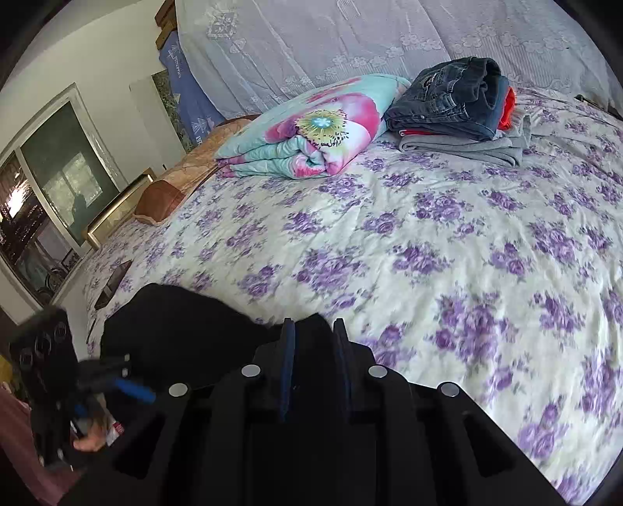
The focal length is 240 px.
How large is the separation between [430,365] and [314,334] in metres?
0.100

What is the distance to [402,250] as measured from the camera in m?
0.244

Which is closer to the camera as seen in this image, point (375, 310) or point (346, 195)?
point (375, 310)

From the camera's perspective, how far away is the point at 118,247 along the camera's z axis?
0.598 m

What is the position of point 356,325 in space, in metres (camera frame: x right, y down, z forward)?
(0.039, 0.053, 0.204)

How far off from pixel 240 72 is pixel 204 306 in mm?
936

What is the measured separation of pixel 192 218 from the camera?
48.6cm

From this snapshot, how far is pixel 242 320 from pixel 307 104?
0.481 m

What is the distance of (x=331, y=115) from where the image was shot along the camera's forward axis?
357 millimetres

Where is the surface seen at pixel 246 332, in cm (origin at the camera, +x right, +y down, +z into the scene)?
(-6.1, 6.2, 20.7)

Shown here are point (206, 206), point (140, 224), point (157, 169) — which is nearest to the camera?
point (206, 206)

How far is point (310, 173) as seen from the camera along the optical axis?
1.278ft

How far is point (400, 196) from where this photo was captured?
306mm

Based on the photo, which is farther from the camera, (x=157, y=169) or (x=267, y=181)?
(x=157, y=169)

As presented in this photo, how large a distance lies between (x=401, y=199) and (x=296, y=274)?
0.575ft

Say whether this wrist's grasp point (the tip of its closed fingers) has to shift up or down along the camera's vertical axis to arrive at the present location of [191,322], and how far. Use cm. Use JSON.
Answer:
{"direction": "down", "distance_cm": 2.5}

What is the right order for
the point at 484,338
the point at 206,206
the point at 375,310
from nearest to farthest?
the point at 484,338, the point at 375,310, the point at 206,206

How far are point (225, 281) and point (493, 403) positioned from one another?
30.8cm

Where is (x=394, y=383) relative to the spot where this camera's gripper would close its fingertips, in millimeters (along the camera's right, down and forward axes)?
(26, 3, -59)

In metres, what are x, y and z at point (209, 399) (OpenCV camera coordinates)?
(-0.036, 0.047, 0.069)

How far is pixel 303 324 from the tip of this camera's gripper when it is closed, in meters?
0.086

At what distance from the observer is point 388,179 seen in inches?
13.50

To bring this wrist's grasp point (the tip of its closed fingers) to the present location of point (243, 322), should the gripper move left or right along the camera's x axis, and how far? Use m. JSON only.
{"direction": "left", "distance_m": 0.067}

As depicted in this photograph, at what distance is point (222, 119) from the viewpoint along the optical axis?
100.4 cm

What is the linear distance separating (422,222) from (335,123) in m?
0.230

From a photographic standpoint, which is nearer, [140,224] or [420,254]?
[420,254]

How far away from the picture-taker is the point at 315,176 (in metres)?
0.399
